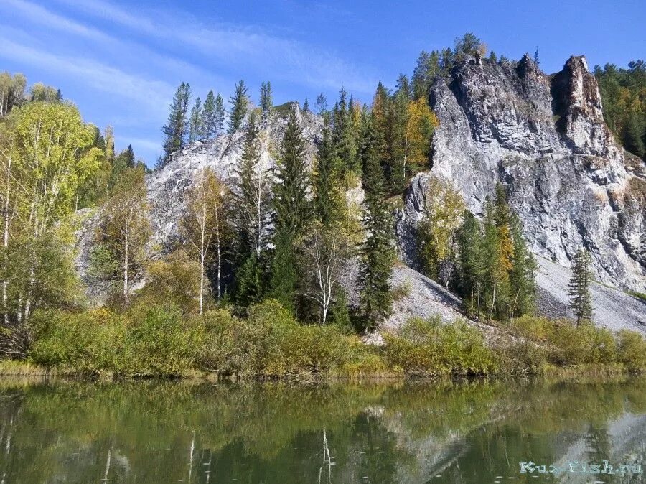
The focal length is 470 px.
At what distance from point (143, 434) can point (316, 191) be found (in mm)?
35459

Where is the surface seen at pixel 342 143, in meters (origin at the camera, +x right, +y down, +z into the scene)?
(2.56, -13.17, 63.16)

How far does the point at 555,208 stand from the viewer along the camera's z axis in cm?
7175

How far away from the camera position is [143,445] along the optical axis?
11625mm

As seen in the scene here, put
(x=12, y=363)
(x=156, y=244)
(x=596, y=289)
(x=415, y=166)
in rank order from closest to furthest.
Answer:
(x=12, y=363)
(x=156, y=244)
(x=596, y=289)
(x=415, y=166)

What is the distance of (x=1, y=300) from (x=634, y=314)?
56.7 meters

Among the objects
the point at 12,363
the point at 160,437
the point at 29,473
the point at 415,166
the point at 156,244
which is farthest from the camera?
the point at 415,166

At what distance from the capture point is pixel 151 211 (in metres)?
51.8

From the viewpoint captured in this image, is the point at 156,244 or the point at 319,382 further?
the point at 156,244

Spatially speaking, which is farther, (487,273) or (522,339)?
(487,273)

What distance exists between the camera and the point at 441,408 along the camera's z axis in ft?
61.3

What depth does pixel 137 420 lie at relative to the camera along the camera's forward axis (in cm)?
1473

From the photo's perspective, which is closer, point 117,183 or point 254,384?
point 254,384

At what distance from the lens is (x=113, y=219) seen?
40.6m

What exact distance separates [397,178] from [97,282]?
4237 cm

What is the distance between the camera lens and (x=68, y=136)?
91.1 ft

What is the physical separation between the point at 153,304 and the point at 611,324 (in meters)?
43.2

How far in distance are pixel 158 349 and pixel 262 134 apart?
1669 inches

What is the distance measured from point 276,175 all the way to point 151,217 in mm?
16157

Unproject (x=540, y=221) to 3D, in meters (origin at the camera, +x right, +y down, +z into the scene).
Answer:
(32.69, -3.08, 70.75)

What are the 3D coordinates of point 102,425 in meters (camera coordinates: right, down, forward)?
(-6.48, 5.38, 13.79)

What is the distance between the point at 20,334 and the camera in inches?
1013

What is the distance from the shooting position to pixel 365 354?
30.1m
